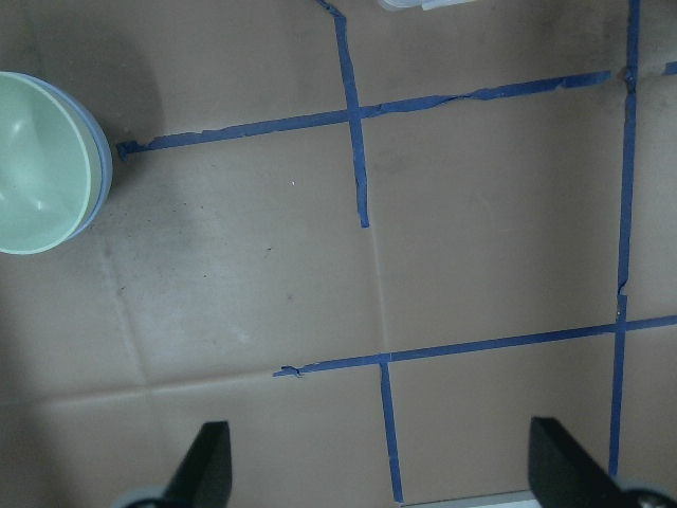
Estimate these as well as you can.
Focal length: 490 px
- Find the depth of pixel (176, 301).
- 46.9 centimeters
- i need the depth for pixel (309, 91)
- 41.2 centimeters
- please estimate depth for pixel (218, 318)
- 47.5 centimeters
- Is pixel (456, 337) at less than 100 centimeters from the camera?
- yes
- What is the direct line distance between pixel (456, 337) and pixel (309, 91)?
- 27.0 centimeters
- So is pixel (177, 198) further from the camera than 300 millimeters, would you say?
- yes
